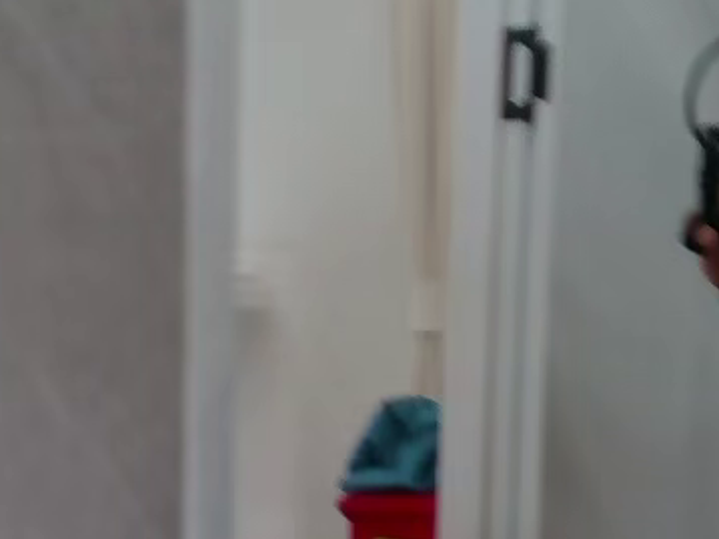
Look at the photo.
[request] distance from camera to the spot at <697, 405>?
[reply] about 1.68 m
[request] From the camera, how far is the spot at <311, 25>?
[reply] about 3.02 m
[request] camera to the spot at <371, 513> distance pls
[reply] about 2.41 m
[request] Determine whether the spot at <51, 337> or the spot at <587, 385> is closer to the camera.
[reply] the spot at <51, 337>
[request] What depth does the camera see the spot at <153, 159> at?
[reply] about 0.81 m
